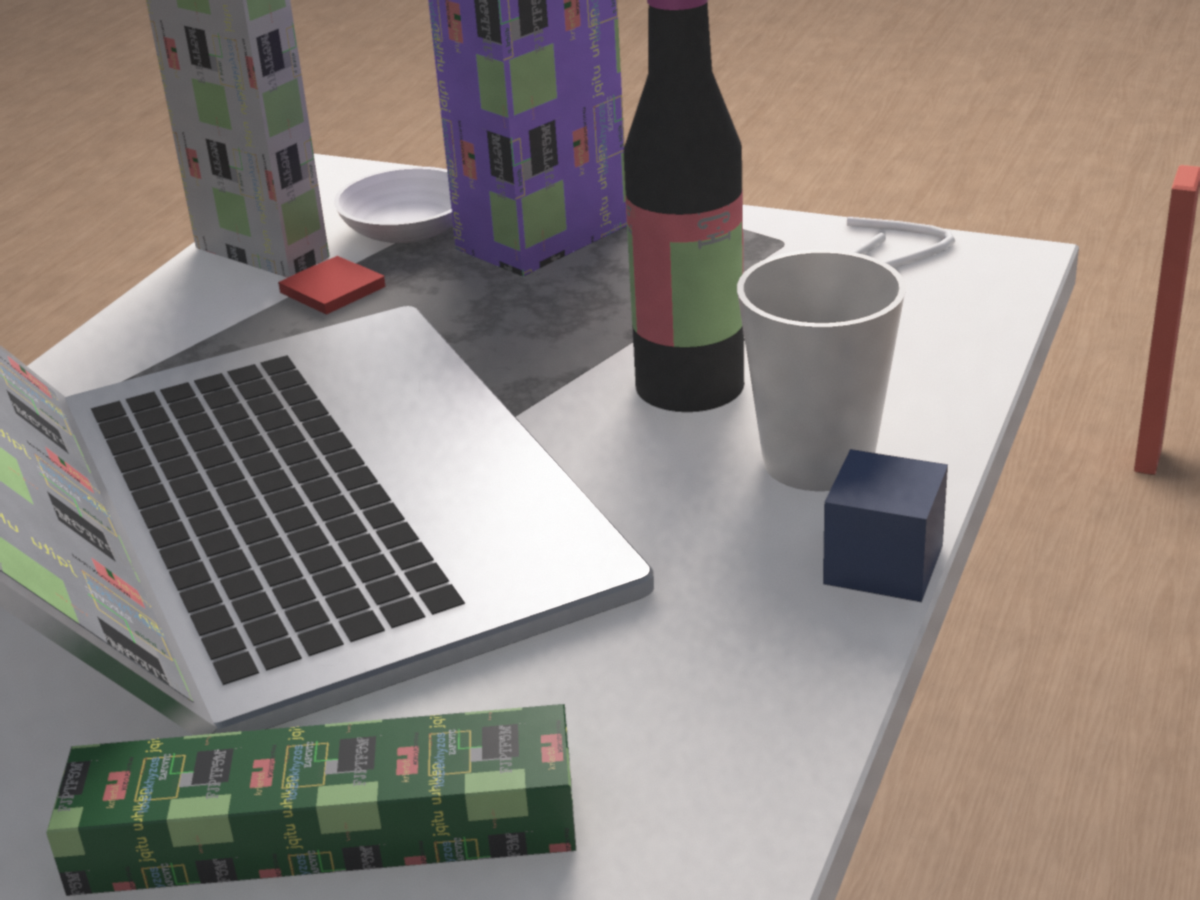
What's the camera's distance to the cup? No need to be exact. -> 79 cm.
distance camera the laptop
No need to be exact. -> 82 cm.
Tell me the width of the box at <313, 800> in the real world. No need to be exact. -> 6 cm.
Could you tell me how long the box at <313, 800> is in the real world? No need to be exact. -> 19 cm.
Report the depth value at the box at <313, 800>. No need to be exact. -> 63 cm.
